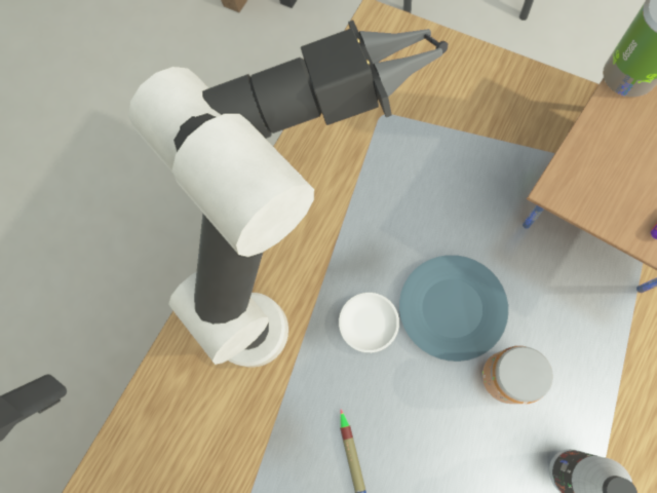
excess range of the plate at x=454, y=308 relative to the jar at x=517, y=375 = 124 millimeters.
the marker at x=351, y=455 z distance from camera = 711 millimeters.
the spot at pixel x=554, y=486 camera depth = 683 millimeters.
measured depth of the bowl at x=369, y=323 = 768 millimeters.
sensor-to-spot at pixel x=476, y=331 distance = 747 millimeters.
